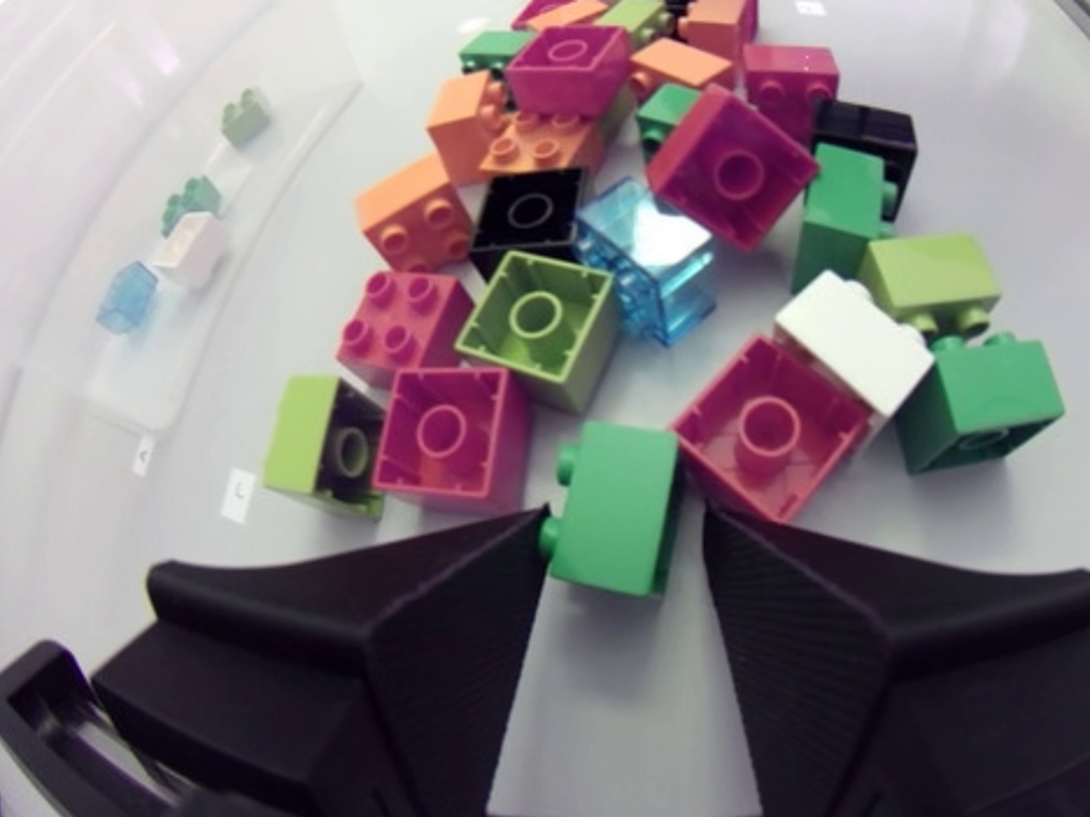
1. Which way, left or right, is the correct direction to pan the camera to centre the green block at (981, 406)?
right
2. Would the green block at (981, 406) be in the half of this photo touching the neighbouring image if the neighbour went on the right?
yes
